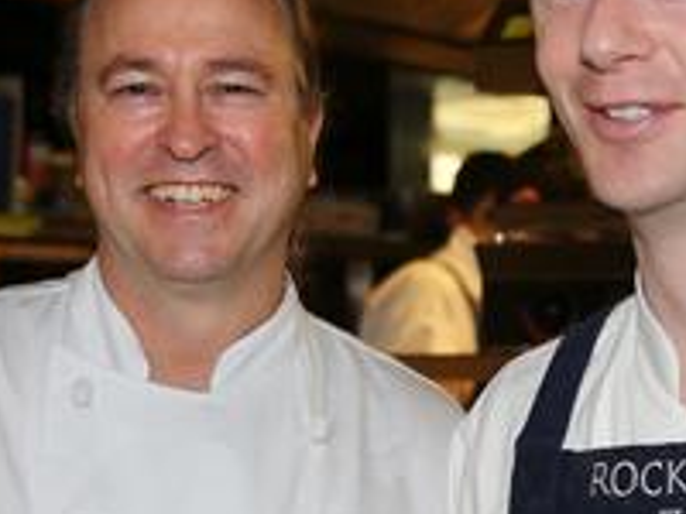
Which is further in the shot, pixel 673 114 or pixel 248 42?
pixel 248 42

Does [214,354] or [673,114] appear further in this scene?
[214,354]

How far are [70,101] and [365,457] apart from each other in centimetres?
44

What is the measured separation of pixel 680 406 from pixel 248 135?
1.83ft

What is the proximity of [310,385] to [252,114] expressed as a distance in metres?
0.27

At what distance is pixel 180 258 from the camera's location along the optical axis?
6.39ft

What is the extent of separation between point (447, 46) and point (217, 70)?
442cm

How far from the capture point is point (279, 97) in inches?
79.3

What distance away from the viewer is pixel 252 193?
197 centimetres

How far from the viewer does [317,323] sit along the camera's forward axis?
86.0 inches

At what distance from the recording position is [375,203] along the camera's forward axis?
22.7 ft

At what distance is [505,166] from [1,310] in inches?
129

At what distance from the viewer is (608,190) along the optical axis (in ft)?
4.91

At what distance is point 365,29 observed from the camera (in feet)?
19.3

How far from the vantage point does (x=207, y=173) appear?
1942 millimetres

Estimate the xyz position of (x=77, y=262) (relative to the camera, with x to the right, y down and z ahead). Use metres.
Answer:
(-0.73, 0.02, 6.06)

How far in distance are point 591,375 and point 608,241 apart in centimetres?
147

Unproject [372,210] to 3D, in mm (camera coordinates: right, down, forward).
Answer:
(93, -145, 6828)

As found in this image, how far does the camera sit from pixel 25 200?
18.6 ft

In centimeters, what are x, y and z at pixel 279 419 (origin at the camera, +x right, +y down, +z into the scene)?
(-6, 15, 206)
